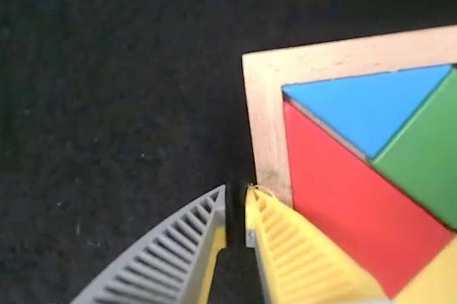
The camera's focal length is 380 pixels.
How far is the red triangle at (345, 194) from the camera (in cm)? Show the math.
True size ≈ 5.6 cm
Edges: (287, 140), (423, 266)
Apparent size = sqrt((423 - 287)^2 + (266 - 140)^2) = 185 px
Distance from the camera = focal length * true size / apparent size = 380 * 5.6 / 185 = 11.5 cm
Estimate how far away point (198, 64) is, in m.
0.112
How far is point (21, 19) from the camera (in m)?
0.109
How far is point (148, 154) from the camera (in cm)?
11.8
